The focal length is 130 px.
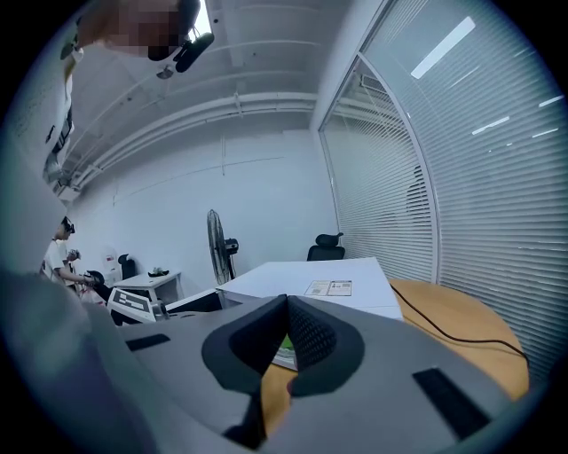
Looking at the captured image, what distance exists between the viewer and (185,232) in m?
1.679

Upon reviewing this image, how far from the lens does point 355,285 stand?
259mm

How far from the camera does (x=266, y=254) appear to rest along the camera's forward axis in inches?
69.13

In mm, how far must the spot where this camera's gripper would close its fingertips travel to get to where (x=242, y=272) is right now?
1810

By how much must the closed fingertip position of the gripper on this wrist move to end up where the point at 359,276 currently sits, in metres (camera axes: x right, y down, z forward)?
(0.188, 0.066, 0.191)

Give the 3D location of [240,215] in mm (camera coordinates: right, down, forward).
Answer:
(-616, -164, 1751)

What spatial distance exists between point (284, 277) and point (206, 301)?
9.31 inches

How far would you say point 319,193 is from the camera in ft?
6.017

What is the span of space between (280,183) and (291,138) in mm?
789

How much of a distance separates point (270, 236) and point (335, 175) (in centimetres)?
114.5

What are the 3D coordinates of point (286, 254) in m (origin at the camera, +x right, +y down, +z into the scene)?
(-0.005, 0.349, 1.771)

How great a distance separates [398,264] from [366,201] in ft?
1.877

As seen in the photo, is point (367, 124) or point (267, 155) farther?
point (267, 155)

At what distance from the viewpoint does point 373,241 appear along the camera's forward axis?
103.5cm

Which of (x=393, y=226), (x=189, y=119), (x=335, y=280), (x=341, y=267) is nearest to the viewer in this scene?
(x=335, y=280)

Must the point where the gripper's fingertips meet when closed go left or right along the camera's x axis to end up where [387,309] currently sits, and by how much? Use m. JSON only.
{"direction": "right", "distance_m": 0.160}

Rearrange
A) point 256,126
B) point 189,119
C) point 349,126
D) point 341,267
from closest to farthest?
point 341,267 → point 349,126 → point 189,119 → point 256,126

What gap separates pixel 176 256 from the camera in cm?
165.6

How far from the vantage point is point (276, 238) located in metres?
1.770

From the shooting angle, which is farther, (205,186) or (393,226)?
(205,186)

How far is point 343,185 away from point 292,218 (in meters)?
0.771

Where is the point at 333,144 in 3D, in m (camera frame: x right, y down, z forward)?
(0.563, -1.007, 1.423)

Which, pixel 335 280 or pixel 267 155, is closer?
pixel 335 280

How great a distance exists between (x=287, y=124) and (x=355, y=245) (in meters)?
2.082

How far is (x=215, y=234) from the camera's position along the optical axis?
134.4 centimetres

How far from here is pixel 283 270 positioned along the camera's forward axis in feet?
1.513

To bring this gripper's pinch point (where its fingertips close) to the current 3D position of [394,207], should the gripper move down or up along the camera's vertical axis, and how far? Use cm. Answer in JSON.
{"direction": "up", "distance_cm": 19.7}
